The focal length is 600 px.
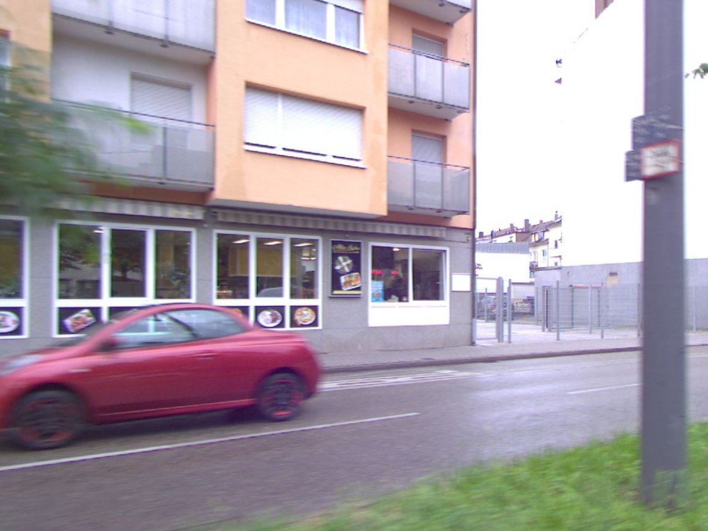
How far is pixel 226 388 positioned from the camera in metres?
7.16

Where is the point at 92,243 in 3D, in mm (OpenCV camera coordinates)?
(-1216, -92, 3025)

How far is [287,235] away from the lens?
16.1 meters

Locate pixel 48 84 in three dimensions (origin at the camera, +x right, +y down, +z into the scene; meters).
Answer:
(-0.86, -0.49, 1.87)

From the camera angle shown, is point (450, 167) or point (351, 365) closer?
point (351, 365)

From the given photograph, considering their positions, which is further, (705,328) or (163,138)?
(705,328)

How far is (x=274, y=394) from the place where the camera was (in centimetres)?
748

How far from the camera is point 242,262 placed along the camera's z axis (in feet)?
63.4

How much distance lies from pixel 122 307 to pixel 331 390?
8085mm

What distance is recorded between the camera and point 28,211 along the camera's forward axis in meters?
2.70

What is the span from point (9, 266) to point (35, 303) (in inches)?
154

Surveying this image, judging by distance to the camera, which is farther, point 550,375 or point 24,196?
point 550,375

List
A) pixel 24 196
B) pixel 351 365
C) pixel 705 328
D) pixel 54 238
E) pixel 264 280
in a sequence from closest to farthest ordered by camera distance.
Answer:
1. pixel 24 196
2. pixel 54 238
3. pixel 351 365
4. pixel 264 280
5. pixel 705 328

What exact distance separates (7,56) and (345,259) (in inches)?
568

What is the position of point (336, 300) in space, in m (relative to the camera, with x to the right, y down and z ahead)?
(-0.44, 0.94, 16.73)

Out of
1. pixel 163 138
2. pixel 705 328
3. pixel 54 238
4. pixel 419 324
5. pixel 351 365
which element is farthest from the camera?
pixel 705 328

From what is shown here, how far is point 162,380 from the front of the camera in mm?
6882

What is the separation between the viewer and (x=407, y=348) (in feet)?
55.1

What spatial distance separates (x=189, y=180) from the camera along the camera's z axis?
46.3ft

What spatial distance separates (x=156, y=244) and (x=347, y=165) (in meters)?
6.59

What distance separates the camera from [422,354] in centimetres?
1560

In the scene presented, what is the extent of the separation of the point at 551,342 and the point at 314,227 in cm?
861

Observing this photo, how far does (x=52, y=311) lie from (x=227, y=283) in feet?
26.4
